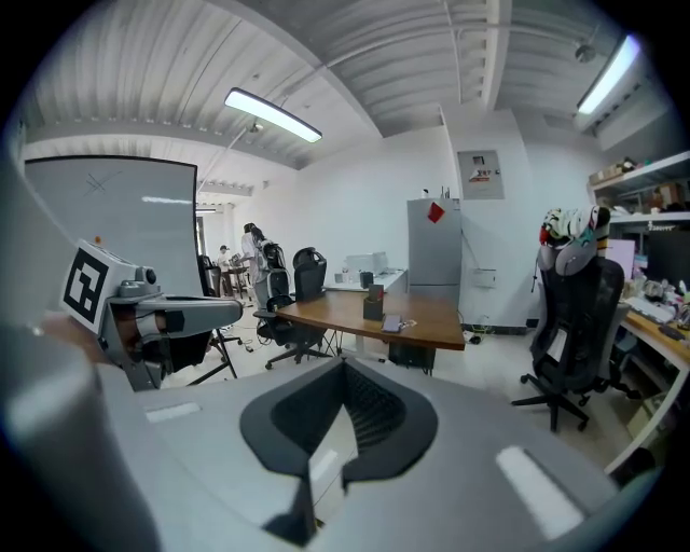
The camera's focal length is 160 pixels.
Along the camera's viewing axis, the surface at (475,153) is four feet out.
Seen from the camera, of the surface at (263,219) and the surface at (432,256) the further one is the surface at (263,219).
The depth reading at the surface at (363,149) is seven feet.
